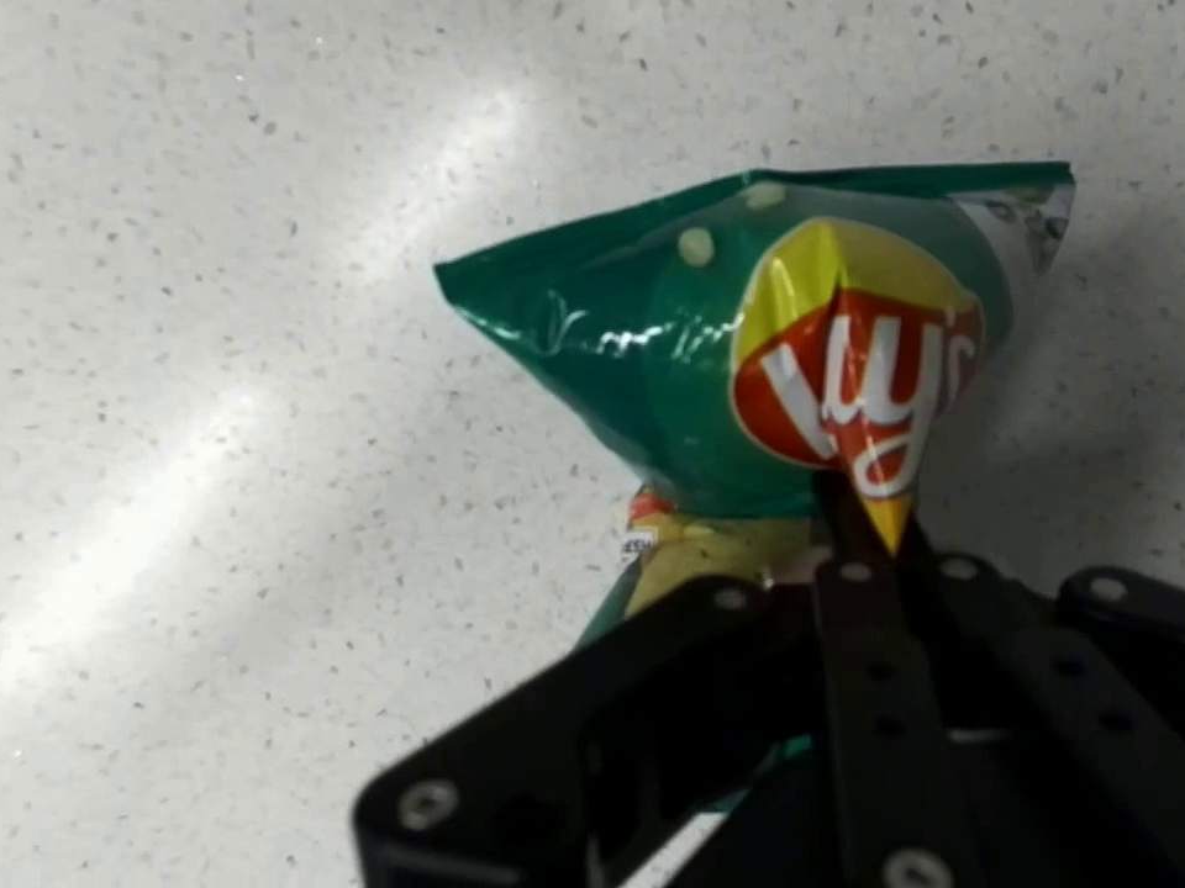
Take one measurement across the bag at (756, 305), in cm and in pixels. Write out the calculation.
Real size ≈ 5.8 cm
Opposite edges: (753, 172), (763, 519)
Apparent size = √((763 − 753)² + (519 − 172)²) = 347 px
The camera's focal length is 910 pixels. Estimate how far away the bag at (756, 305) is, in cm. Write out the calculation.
Distance from the camera = focal length × real size ÷ apparent size = 910 × 5.8 ÷ 347 = 15.2 cm
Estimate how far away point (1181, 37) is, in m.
0.202
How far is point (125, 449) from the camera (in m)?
0.233
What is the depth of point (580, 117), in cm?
21.1
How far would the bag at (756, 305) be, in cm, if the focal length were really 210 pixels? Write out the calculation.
Distance from the camera = focal length × real size ÷ apparent size = 210 × 5.8 ÷ 347 = 3.5 cm
